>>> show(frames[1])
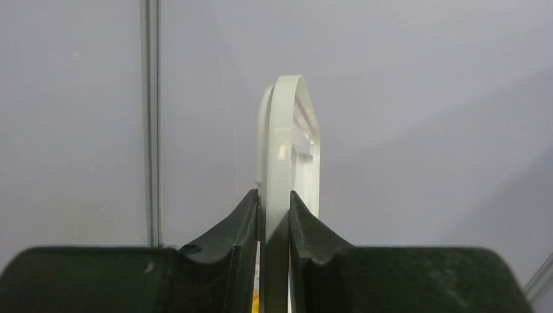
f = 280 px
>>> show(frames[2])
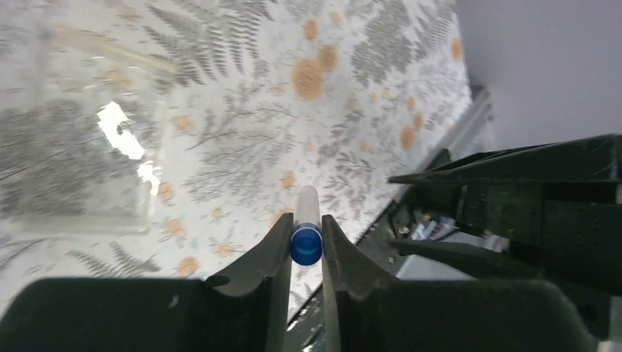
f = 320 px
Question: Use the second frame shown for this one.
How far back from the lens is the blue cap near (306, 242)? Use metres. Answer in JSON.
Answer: {"value_m": 0.126}

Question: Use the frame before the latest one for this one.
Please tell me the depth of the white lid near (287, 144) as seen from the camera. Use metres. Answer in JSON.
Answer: {"value_m": 0.116}

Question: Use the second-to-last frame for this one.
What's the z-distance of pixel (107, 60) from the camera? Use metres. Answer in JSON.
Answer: {"value_m": 0.490}

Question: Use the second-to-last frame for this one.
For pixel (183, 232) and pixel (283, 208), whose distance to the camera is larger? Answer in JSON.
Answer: {"value": "pixel (183, 232)"}

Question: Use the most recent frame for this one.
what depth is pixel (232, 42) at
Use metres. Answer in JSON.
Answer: {"value_m": 0.301}

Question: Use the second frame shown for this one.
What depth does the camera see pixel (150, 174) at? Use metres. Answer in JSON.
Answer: {"value_m": 0.269}

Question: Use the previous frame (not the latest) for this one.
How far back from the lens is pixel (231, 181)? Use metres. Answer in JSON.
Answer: {"value_m": 0.772}

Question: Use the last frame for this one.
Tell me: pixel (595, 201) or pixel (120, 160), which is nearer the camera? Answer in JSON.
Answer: {"value": "pixel (595, 201)"}

